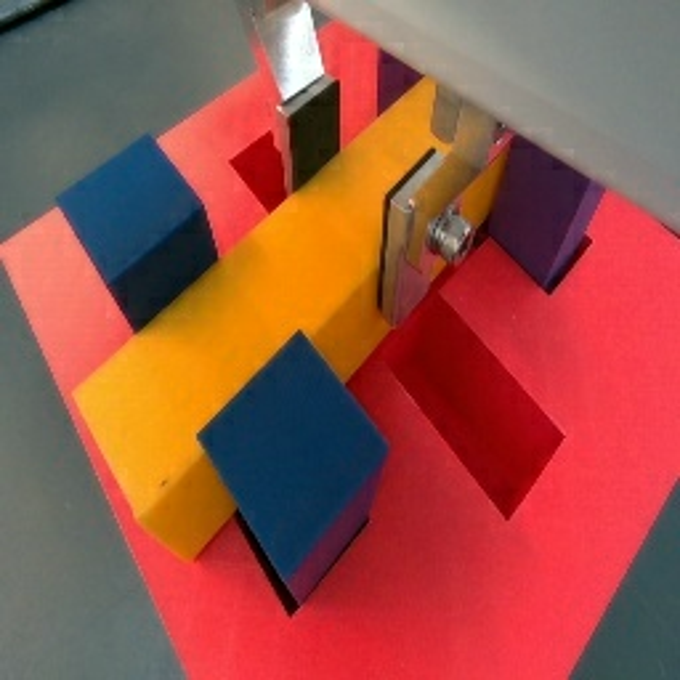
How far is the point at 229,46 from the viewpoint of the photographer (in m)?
0.311

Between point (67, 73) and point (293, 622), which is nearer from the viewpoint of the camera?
point (293, 622)

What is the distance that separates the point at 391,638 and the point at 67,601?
14.1 centimetres

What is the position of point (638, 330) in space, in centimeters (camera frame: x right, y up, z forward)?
(12.2, 0.3, 16.4)

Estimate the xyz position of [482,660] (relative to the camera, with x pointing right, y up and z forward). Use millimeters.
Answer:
(44, -71, 121)

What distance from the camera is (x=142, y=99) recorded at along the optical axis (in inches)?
11.34

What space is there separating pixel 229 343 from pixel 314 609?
6.6 centimetres

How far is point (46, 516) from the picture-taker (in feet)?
0.611

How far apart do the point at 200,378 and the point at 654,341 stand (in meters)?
0.171

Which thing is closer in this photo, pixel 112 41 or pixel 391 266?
pixel 391 266

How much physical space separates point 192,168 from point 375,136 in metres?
0.092

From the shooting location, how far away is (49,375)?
211 millimetres

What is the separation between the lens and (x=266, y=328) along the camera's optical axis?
0.386ft

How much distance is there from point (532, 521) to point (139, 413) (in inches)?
4.88

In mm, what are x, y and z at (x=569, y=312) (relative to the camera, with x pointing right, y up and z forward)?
(96, 8, 167)

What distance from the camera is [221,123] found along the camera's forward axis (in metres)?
0.205

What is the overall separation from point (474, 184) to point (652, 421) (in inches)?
3.62

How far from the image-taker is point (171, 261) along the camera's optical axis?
0.116 metres

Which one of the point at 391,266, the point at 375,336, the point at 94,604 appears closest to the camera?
the point at 391,266

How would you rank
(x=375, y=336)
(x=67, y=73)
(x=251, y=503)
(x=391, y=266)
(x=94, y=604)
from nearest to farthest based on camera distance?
(x=251, y=503)
(x=391, y=266)
(x=375, y=336)
(x=94, y=604)
(x=67, y=73)

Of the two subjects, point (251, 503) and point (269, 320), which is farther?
point (269, 320)

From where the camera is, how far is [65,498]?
0.189 m

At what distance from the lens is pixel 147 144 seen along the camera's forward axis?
121mm
